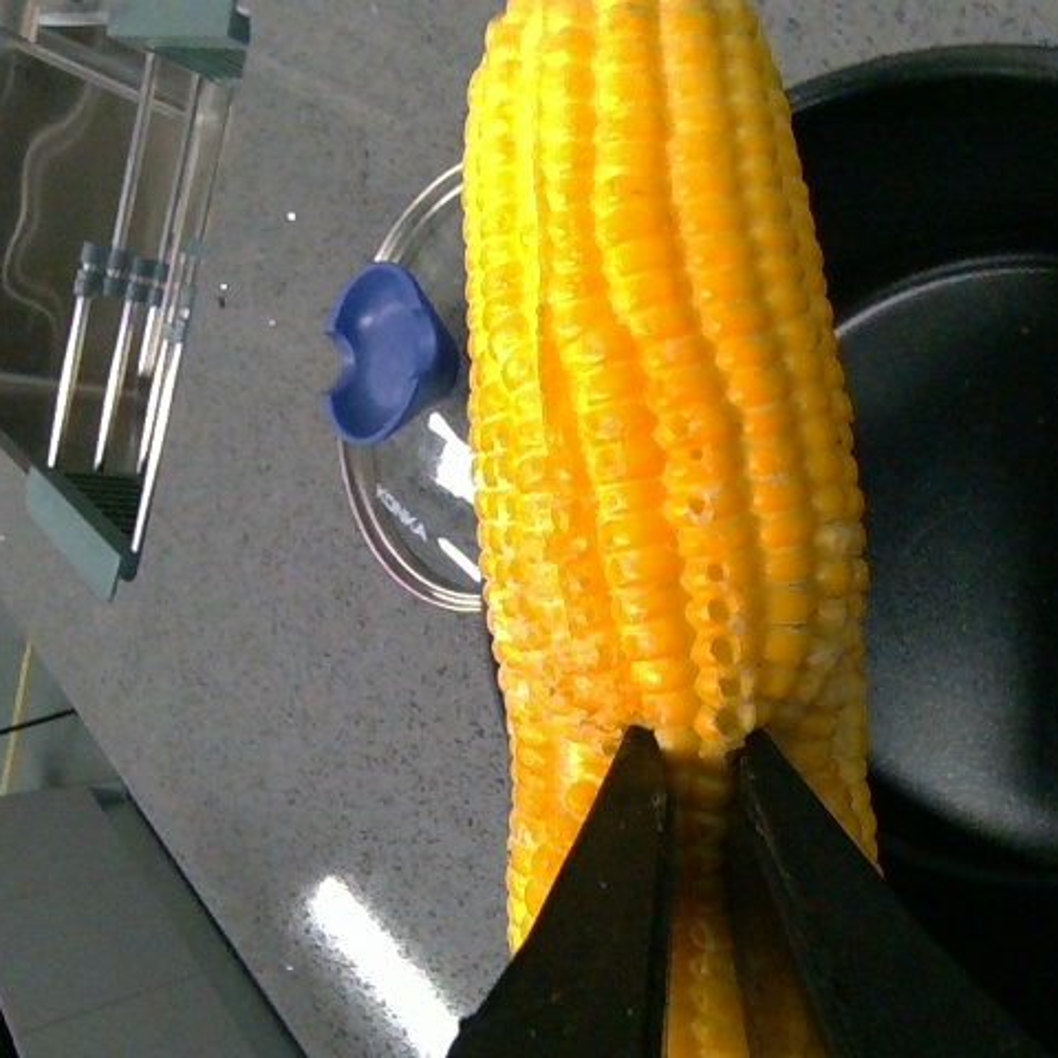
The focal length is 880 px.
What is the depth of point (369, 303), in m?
0.287
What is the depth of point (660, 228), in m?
0.095
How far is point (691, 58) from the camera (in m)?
0.099
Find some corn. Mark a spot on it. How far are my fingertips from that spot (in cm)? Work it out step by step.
Where the fingertips would meet: pixel (665, 737), depth ≈ 10.0 cm
Corn: pixel (671, 505), depth ≈ 9.2 cm
Forward = object depth - fingertip depth = 9.2 - 10.0 = -0.8 cm
Right of the fingertips ≈ 0.0 cm
Down from the fingertips ≈ -2.6 cm
Distance = sqrt(forward^2 + right^2 + down^2) = sqrt((-0.8)^2 + 0.0^2 + (-2.6)^2) = 2.7 cm
